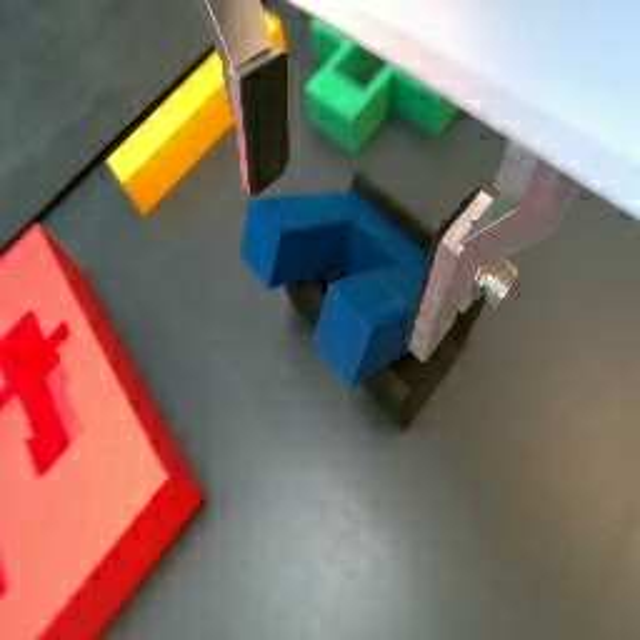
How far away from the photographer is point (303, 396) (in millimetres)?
284

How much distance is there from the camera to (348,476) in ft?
0.843

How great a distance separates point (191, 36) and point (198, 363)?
0.309 metres

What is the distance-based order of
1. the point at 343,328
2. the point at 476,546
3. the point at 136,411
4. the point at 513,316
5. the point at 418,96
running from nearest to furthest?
the point at 343,328
the point at 476,546
the point at 136,411
the point at 513,316
the point at 418,96

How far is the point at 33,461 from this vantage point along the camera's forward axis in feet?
0.816

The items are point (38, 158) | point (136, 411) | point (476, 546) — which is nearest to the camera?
point (476, 546)

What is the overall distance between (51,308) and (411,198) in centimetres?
29.1

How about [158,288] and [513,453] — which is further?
[158,288]

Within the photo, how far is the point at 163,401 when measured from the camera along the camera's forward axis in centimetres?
30.6

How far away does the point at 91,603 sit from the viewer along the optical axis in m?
0.228

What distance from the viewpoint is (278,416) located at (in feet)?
0.925

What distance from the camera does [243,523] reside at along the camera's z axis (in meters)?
0.260

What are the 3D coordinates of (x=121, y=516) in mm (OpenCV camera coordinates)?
(-109, 83, 222)

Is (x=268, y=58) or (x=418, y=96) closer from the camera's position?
(x=268, y=58)

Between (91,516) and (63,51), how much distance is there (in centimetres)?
37.1

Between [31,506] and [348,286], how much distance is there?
21.7cm

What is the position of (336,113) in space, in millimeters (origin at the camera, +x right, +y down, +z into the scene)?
(21, -138, 344)

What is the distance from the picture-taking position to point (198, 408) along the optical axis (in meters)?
0.298

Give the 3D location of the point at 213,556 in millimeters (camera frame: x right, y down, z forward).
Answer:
(-65, 115, 256)

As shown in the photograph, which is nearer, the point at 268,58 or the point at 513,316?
the point at 268,58

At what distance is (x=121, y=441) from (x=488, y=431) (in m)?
0.230

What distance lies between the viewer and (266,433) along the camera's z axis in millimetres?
279

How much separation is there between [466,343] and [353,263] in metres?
0.089
